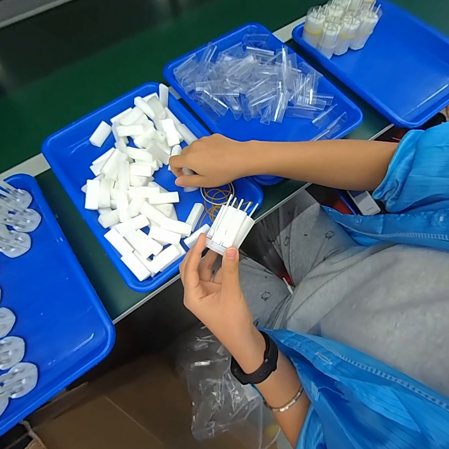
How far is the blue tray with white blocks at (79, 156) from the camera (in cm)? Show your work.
Opposite edges: (76, 121), (177, 272)
Actual size ≈ 30.9 cm
Size in pixels = √((177 - 76)² + (272 - 121)²) = 182 px
Focal length ≈ 230 px
Distance = focal length · actual size / size in pixels = 230 · 30.9 / 182 = 39.0 cm
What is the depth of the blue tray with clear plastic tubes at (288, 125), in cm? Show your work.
Opposite edges: (163, 69), (361, 121)
Actual size ≈ 39.7 cm
Size in pixels = √((361 - 163)² + (121 - 69)²) = 205 px
Distance = focal length · actual size / size in pixels = 230 · 39.7 / 205 = 44.5 cm
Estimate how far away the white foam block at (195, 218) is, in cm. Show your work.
Opposite edges: (203, 205), (191, 230)
Actual size ≈ 4.5 cm
Size in pixels = √((203 - 191)² + (230 - 205)²) = 28 px
Distance = focal length · actual size / size in pixels = 230 · 4.5 / 28 = 37.0 cm
